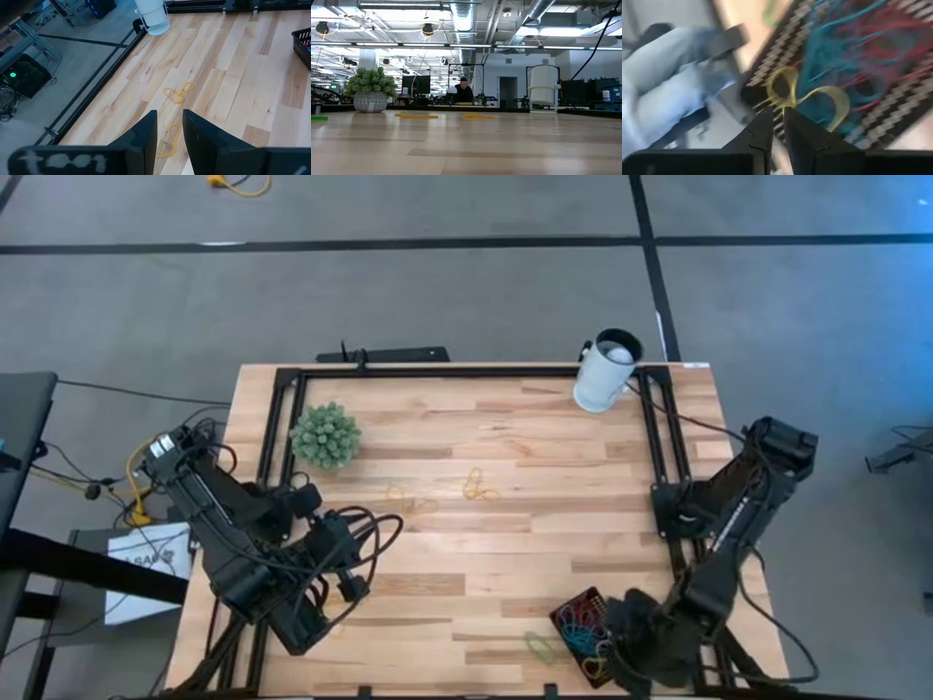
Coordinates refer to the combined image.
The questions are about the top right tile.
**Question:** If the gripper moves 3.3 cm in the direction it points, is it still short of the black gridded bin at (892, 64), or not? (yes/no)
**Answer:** Yes

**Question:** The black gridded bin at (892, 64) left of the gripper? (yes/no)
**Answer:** No

